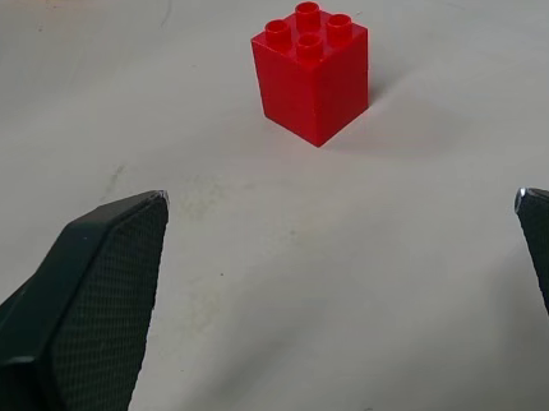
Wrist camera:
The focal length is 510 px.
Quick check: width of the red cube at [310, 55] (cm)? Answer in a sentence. A grasp on the red cube at [310, 55] requires a jaw opening of about 4.2cm.
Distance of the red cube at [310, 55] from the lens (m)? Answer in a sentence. The z-distance from the camera to the red cube at [310, 55] is 0.174m.
